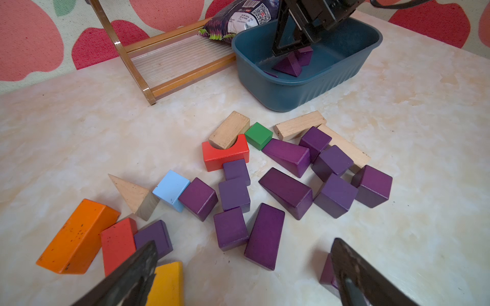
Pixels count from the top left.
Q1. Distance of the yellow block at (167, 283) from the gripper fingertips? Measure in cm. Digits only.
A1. 10.9

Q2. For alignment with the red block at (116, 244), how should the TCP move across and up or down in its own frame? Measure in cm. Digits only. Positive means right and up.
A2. (-12.6, -6.9)

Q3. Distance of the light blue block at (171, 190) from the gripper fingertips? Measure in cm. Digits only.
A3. 12.0

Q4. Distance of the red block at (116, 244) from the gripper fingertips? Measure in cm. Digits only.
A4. 15.3

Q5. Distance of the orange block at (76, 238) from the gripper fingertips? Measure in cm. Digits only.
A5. 17.4

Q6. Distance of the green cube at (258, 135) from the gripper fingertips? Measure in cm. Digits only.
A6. 16.5

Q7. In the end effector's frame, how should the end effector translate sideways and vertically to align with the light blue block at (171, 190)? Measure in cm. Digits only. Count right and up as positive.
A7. (-7.7, -3.4)

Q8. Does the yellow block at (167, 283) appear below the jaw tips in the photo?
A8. yes

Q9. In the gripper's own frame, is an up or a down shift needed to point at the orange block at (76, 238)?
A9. down

